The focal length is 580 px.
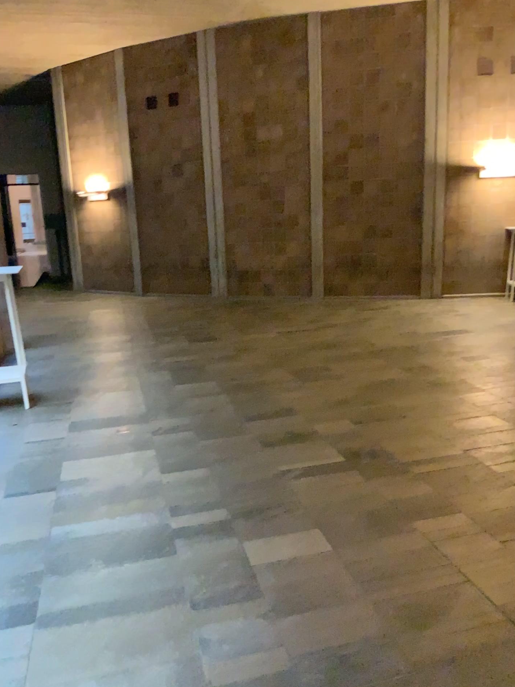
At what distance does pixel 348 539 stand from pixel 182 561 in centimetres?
78

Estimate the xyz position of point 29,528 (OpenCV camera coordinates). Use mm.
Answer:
(-1160, 944, 2961)

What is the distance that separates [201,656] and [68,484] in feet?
5.46

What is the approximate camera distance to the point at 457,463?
3.50m

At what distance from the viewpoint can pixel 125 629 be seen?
7.27ft

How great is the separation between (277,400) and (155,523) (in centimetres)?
194

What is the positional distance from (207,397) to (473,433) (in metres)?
2.10

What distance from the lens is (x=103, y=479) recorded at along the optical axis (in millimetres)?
3476

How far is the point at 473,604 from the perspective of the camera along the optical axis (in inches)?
89.3

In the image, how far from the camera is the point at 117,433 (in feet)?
13.7

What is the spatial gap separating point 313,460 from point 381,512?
2.37ft

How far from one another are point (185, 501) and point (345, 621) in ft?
4.00

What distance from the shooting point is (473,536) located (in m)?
2.72

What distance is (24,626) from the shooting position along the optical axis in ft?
7.39

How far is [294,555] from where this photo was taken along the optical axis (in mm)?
2634

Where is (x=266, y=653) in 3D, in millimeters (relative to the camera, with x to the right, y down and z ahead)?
(33, 1102, 2070)

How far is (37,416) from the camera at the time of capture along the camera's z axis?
4.55 meters

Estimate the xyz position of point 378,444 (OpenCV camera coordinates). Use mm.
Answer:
(798, 666, 3831)
